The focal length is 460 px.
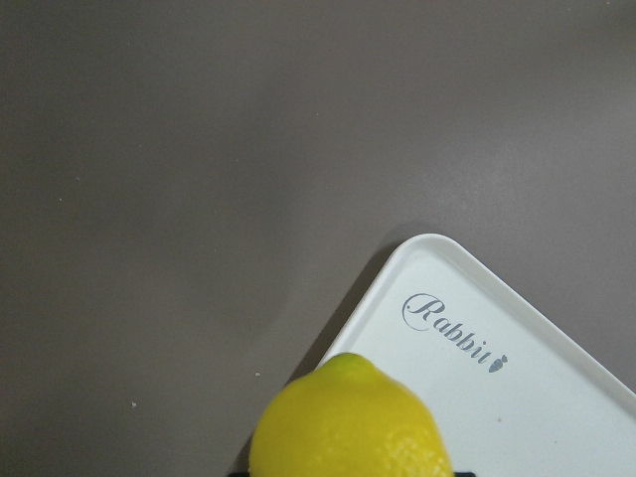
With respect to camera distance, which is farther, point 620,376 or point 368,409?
point 620,376

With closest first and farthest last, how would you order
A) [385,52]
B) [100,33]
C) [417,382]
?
[100,33] → [417,382] → [385,52]

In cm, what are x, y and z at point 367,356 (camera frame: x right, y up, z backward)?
(3.1, -7.4, -29.7)

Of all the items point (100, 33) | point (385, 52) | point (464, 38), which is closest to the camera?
point (100, 33)

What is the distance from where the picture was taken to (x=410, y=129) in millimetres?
326

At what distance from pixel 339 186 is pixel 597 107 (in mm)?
240

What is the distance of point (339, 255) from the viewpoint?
0.30 m

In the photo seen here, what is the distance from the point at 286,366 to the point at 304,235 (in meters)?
0.08

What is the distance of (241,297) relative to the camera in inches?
11.00

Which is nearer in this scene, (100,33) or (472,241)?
(100,33)

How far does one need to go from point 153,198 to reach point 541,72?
309 millimetres

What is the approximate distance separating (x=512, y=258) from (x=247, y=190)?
0.20 meters

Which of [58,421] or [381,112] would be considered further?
[381,112]

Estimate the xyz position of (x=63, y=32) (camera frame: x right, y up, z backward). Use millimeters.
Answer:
(-147, 120, -265)

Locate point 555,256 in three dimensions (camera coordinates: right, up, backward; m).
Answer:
(0.180, -0.012, -0.351)

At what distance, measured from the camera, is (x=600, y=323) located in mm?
357

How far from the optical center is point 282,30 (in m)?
0.30

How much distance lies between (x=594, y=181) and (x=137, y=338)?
35.7cm

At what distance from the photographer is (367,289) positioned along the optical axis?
304 millimetres

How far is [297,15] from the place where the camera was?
1.016ft

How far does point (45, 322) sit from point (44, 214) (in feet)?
0.19

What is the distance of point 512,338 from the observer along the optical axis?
13.02 inches

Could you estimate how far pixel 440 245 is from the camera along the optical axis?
1.036ft
